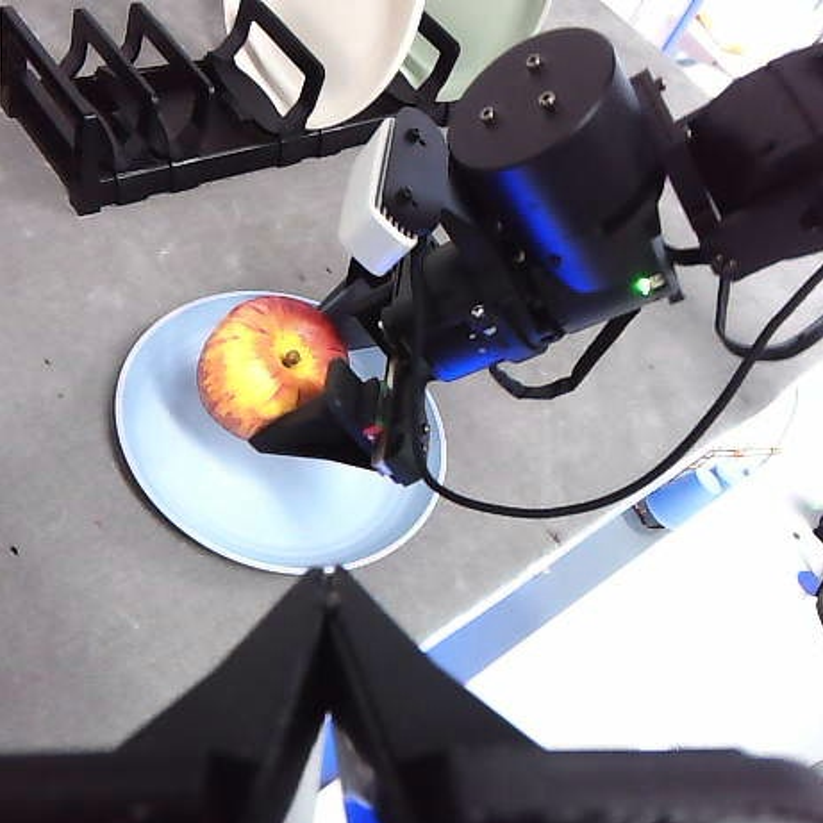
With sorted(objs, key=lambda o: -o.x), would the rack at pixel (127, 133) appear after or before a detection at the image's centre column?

After.

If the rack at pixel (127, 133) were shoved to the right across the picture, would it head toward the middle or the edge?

The middle.

